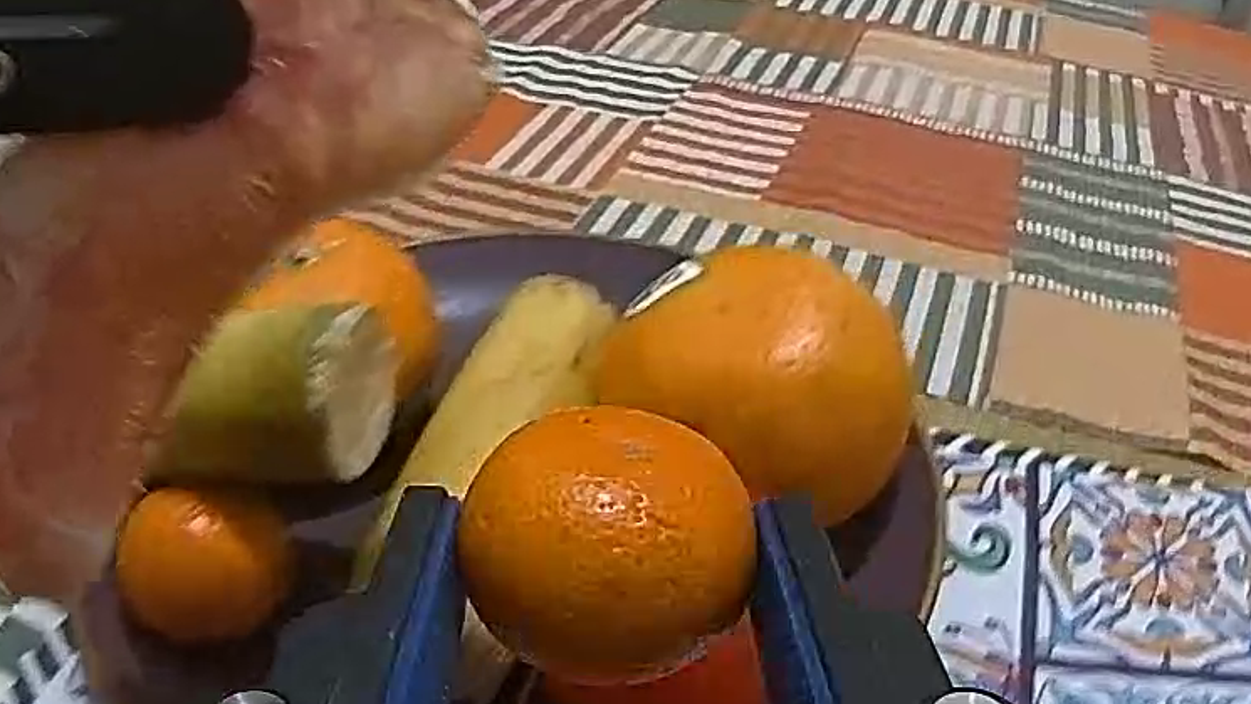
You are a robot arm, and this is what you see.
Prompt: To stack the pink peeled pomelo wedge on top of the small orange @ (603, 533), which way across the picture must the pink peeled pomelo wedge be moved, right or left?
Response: Right

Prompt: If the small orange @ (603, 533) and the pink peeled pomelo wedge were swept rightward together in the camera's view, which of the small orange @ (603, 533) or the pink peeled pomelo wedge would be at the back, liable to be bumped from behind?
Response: The pink peeled pomelo wedge

